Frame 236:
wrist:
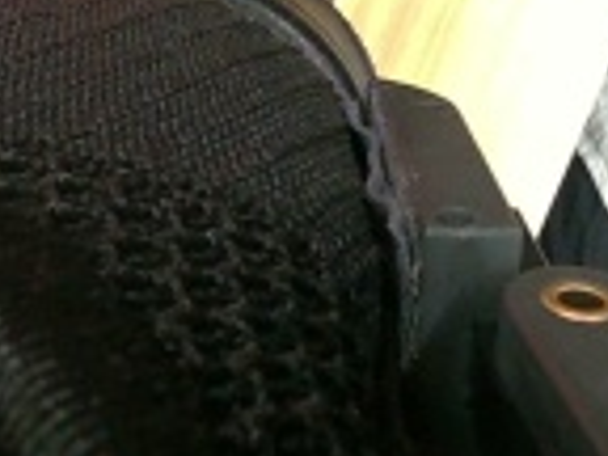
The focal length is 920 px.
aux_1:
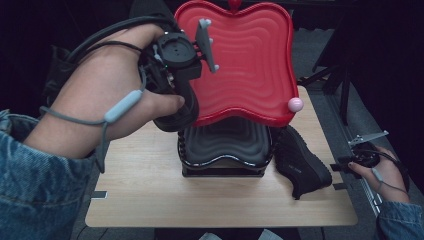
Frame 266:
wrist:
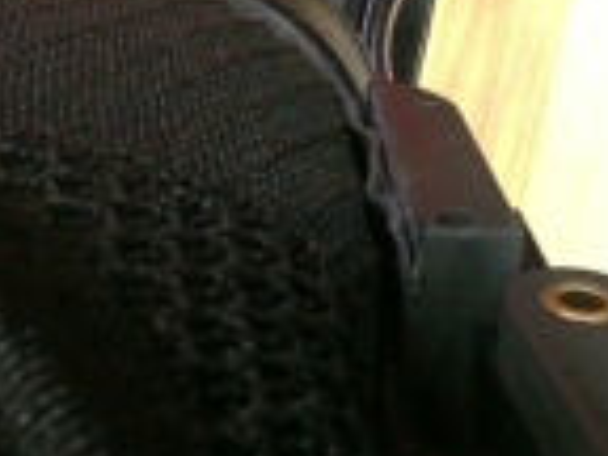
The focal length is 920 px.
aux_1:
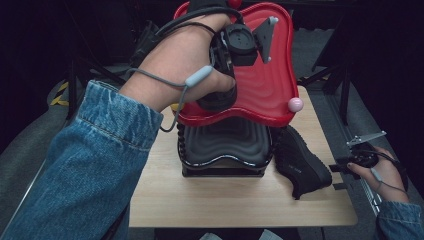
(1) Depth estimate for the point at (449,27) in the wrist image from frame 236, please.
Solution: 49.5 centimeters
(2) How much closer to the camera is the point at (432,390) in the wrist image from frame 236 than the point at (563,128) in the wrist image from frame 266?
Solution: 38.9 centimeters
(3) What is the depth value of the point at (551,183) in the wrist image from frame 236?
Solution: 49.7 centimeters
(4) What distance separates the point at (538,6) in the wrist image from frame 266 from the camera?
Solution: 47.2 centimeters
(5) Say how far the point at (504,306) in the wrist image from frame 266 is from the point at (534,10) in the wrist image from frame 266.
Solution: 42.2 centimeters
